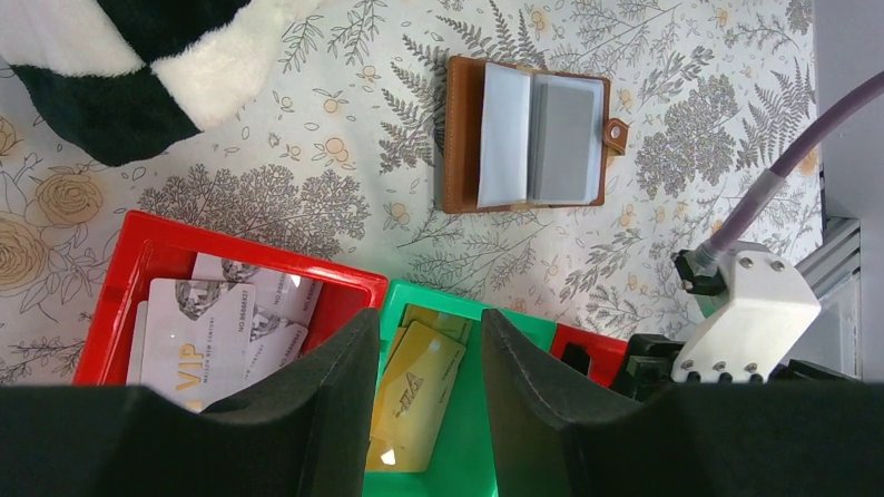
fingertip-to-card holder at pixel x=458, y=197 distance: 0.195 m
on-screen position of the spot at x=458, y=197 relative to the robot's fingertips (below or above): above
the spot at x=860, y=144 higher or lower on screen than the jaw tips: higher
